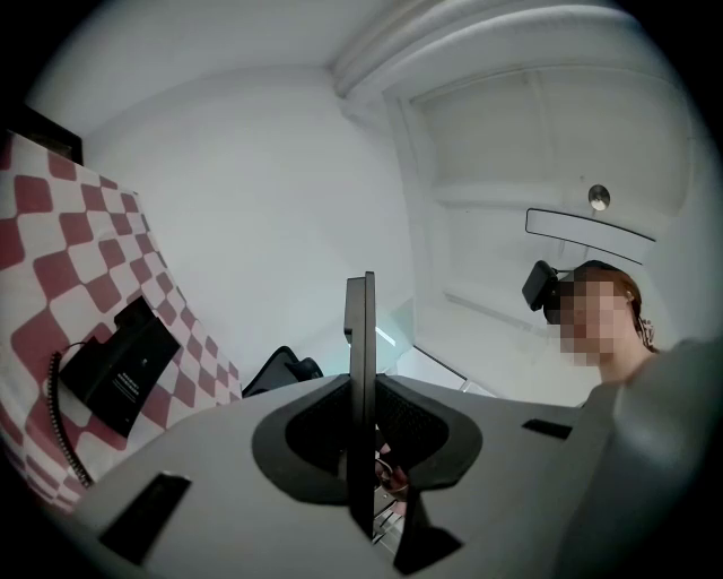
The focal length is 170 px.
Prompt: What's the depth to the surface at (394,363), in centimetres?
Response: 207.6 cm

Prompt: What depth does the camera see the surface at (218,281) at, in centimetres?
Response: 89.0 cm

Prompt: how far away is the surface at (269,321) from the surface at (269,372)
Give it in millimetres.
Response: 394 mm

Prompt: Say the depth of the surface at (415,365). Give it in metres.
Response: 2.125 m

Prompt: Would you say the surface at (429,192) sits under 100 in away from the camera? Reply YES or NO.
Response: YES

